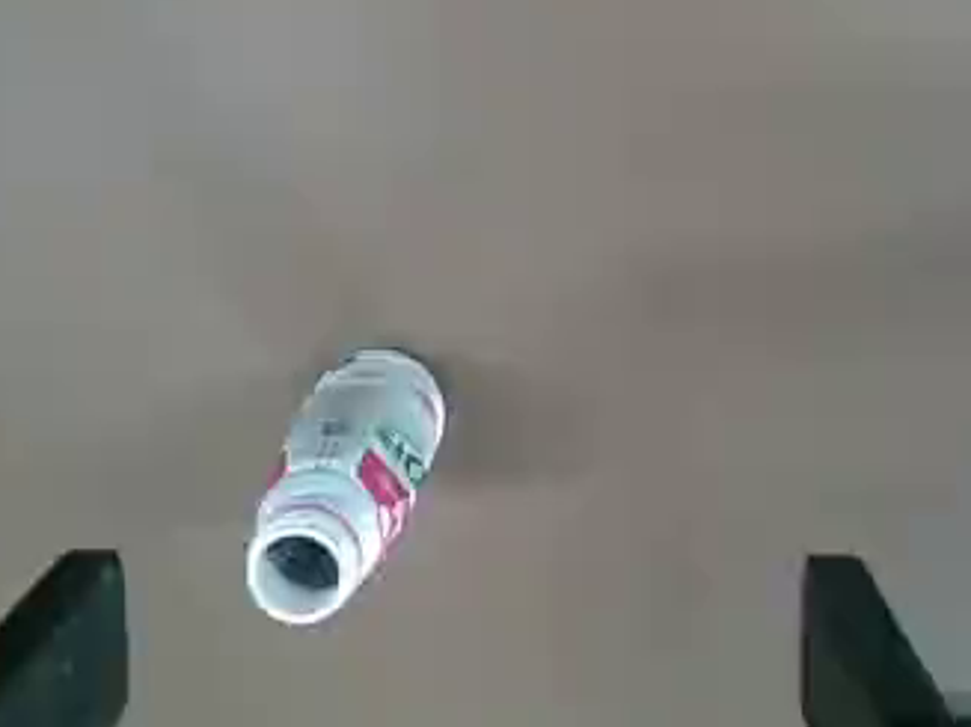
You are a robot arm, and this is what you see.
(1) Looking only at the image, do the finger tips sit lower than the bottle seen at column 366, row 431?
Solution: yes
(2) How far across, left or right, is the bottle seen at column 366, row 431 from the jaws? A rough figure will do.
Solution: 3 inches left
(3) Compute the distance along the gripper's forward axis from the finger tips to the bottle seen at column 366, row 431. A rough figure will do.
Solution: 12 inches
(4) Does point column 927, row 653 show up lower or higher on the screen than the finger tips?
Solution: lower
